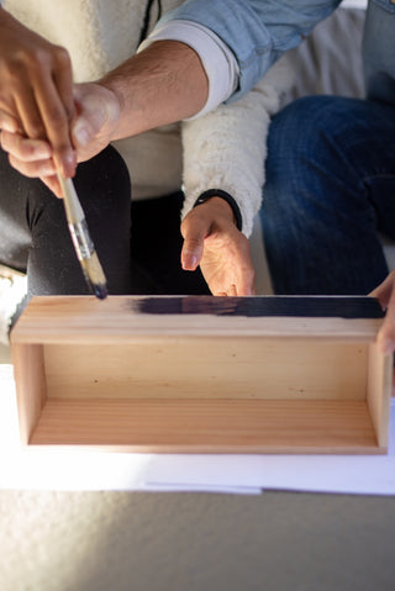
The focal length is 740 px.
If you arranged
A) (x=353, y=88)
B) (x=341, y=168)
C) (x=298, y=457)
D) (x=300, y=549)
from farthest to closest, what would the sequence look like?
(x=353, y=88) > (x=341, y=168) > (x=298, y=457) > (x=300, y=549)

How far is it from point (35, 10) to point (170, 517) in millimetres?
896

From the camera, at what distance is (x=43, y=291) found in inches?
42.1

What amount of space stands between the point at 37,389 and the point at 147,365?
0.12 metres

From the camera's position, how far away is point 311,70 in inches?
64.7

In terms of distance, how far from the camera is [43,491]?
0.71 metres

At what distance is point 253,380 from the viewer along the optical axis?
2.72 ft

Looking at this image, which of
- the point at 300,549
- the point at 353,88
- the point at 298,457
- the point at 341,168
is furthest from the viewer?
the point at 353,88

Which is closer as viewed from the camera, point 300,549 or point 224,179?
point 300,549

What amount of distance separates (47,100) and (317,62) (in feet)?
3.55

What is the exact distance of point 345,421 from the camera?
802mm

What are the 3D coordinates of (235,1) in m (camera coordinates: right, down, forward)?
(0.06, -0.46, 1.16)

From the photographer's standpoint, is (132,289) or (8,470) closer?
(8,470)

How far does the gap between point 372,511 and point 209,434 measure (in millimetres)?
184

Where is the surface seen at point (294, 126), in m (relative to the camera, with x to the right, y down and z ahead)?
(0.18, -0.31, 1.37)

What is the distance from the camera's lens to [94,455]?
761mm

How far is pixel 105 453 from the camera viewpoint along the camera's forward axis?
763 millimetres

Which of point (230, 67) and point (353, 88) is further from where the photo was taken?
point (353, 88)

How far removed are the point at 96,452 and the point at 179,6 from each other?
755 millimetres

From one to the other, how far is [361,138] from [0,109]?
78cm

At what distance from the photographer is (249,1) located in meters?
1.19

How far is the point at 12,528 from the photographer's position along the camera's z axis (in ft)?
2.16

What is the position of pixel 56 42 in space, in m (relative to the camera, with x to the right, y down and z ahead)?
(-0.23, -0.42, 1.24)
